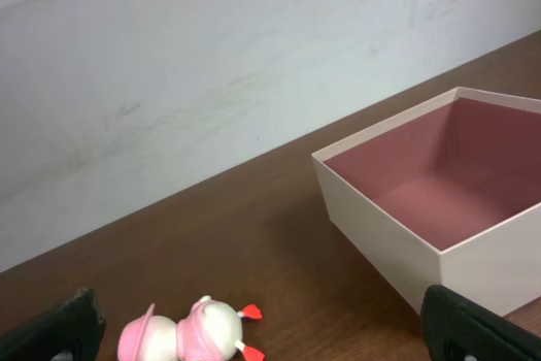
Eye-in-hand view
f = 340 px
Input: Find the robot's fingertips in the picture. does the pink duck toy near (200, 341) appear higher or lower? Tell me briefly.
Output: In the picture, the pink duck toy near (200, 341) appears lower than the robot's fingertips.
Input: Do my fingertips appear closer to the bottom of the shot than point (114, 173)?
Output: Yes.
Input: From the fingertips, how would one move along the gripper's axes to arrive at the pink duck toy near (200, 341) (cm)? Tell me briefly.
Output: 5.2 cm left, 15.8 cm down and 11.5 cm forward, gripper frame.
